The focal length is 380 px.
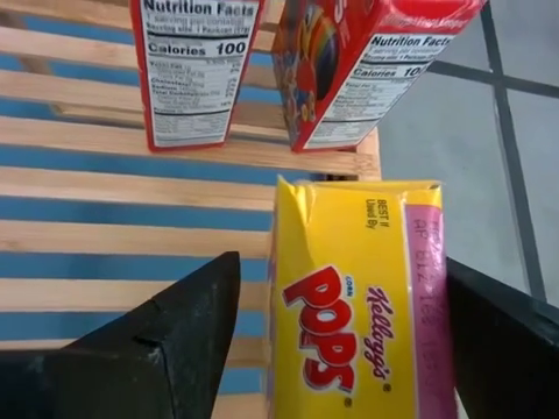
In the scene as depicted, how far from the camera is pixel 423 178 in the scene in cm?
147.7

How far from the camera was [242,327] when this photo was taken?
0.20 metres

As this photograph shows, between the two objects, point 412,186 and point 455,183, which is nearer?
point 412,186

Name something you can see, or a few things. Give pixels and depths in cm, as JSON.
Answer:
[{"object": "yellow cereal box", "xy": [358, 304], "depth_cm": 8.3}]

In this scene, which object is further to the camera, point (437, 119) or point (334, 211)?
point (437, 119)

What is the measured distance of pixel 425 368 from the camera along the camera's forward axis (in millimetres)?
80

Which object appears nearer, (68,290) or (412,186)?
(412,186)

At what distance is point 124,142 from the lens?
0.21m

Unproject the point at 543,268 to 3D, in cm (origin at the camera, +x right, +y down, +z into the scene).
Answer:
(108.1, 24.2, 147.9)

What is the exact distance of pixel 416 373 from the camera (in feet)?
0.26

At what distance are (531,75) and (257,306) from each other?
2.19m

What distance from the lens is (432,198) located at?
89 millimetres

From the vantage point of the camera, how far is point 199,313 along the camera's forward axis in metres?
0.08

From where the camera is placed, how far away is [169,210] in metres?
0.21

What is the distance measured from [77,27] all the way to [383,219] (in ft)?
0.76

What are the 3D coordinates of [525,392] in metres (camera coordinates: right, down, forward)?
(0.042, 0.031, 0.062)

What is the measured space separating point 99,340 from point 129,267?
5.88 inches

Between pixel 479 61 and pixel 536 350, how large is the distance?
2.07 m
